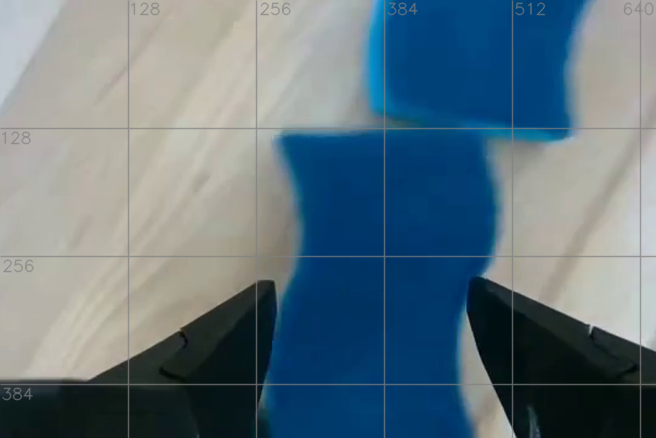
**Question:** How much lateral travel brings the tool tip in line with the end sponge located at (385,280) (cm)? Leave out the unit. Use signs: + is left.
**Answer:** -0.7

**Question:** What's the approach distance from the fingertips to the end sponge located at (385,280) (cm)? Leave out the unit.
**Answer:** 1.7

